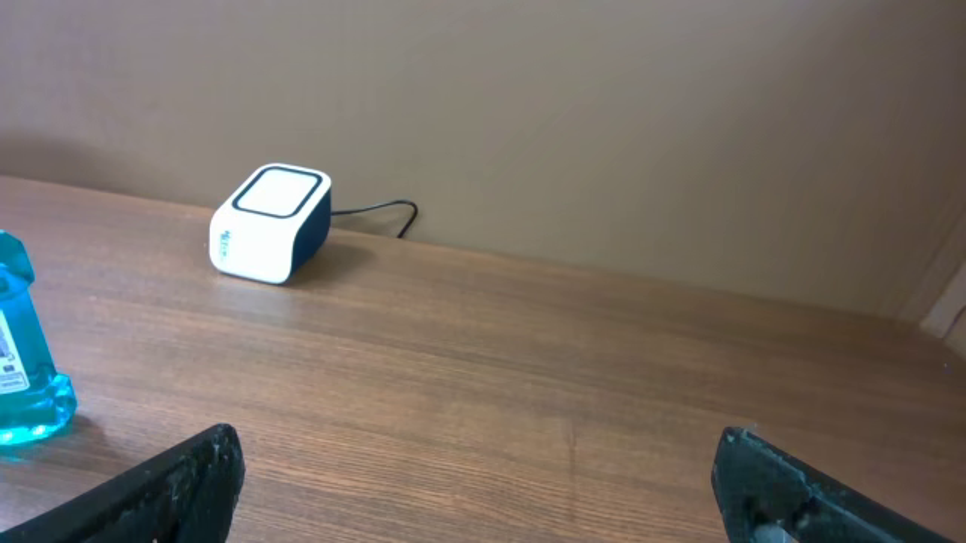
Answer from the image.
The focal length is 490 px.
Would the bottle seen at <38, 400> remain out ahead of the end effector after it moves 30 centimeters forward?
No

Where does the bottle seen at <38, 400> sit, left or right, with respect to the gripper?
Left

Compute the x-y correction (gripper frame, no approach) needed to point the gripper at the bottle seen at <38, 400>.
Left by 26.0 centimeters, down by 11.7 centimeters

